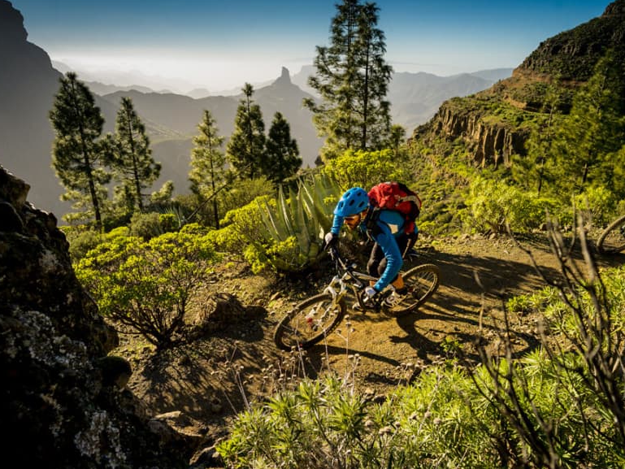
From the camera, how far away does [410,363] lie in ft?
14.5

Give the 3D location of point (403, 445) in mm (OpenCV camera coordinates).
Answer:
(528, 1215, 2078)

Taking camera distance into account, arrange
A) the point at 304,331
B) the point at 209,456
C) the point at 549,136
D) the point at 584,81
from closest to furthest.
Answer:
the point at 209,456 < the point at 304,331 < the point at 549,136 < the point at 584,81

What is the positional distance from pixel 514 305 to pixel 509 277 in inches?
124

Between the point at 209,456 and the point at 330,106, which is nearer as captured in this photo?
the point at 209,456

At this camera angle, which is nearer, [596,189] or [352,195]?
[352,195]

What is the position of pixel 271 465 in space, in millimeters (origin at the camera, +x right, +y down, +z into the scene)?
(-223, 1312, 2121)

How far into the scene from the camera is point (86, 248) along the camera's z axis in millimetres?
15059

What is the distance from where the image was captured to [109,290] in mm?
4914

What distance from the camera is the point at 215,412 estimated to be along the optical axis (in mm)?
4217

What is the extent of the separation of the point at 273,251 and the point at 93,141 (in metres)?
24.4

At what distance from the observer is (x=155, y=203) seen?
107ft

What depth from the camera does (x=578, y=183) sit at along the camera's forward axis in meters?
17.8

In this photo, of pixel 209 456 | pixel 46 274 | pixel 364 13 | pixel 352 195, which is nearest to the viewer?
pixel 46 274

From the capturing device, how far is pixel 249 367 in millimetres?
4865

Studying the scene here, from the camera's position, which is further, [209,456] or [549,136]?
[549,136]

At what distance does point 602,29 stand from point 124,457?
9743cm

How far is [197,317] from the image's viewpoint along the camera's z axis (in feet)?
19.7

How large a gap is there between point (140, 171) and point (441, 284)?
93.3 feet

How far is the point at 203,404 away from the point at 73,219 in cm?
2709

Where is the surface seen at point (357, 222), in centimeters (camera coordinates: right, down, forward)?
(55, -14, 440)

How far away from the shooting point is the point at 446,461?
2.02 m

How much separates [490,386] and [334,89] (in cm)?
1862
